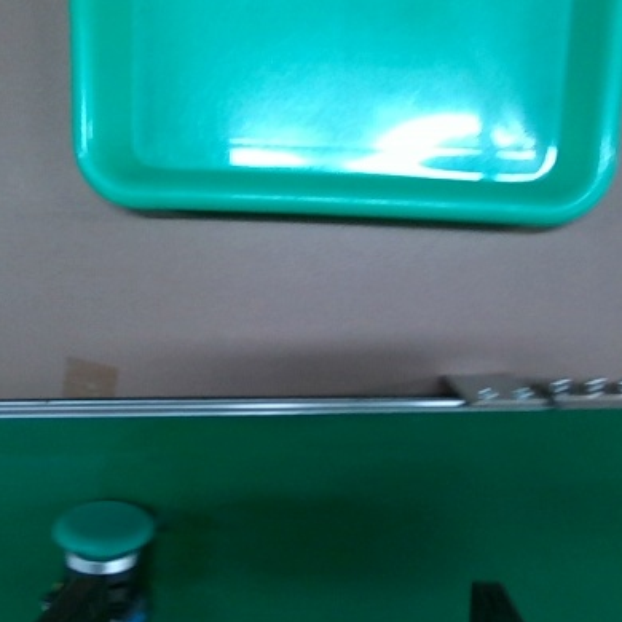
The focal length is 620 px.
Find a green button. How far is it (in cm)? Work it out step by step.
Location: (102, 530)
Endpoints: (53, 531), (153, 531)
Span in the image = 153 − 53 = 100 px
Real span ≈ 4.2 cm
Distance = focal length × real span / span in the image = 620 × 4.2 / 100 = 26.0 cm
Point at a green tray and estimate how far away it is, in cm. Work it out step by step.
Location: (386, 102)
Endpoints: (74, 106), (621, 106)
Span in the image = 621 − 74 = 547 px
Real span ≈ 25.1 cm
Distance = focal length × real span / span in the image = 620 × 25.1 / 547 = 28.4 cm
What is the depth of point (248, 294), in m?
0.321
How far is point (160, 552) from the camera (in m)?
0.273
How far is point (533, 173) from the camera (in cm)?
30.3
